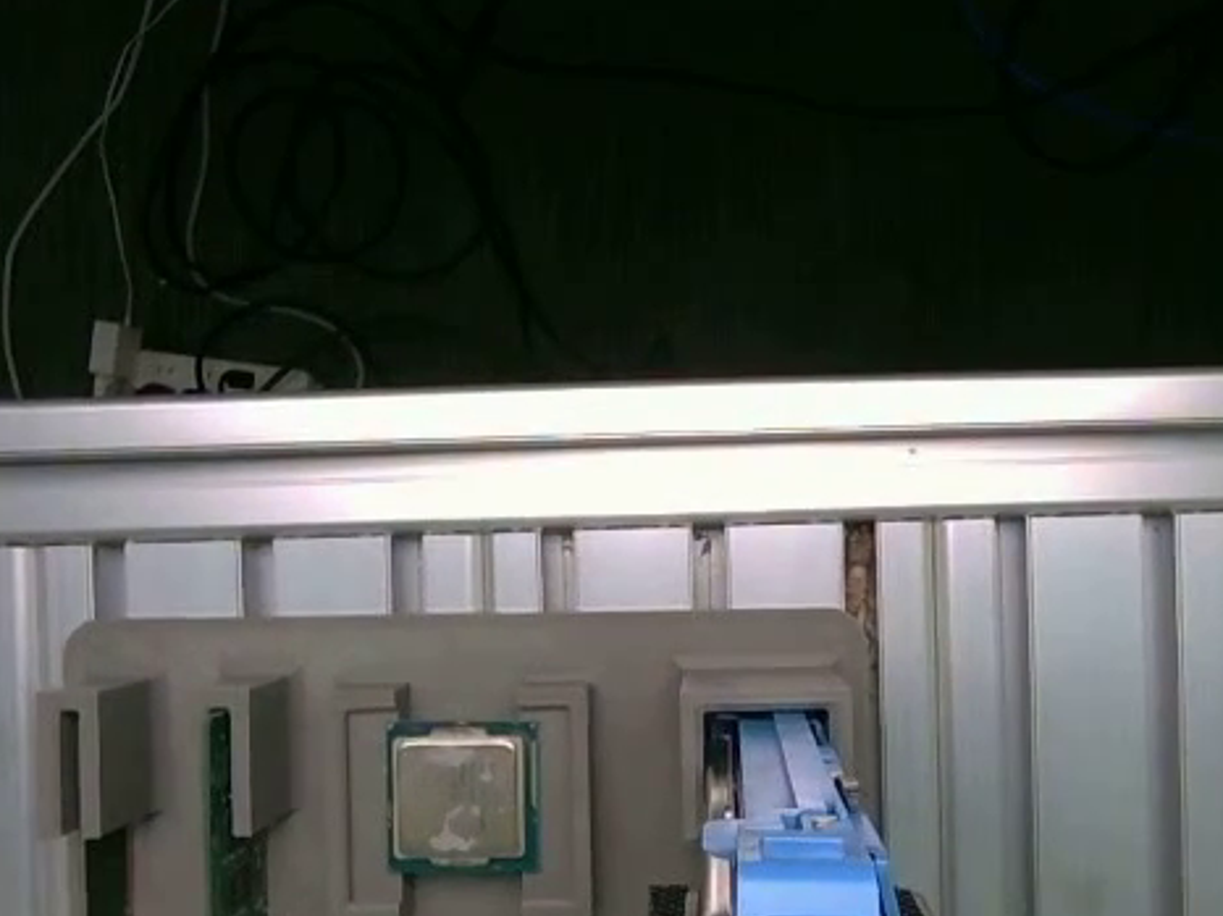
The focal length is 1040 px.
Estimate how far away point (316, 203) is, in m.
1.11
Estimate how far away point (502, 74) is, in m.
1.11
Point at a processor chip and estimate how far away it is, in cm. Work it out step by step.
Position in the image: (460, 778)
Edges: (461, 725), (461, 870)
Apparent size = 870 - 725 = 145 px
Physical size ≈ 3.6 cm
Depth = focal length × physical size / apparent size = 1040 × 3.6 / 145 = 25.8 cm
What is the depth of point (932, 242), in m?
1.12
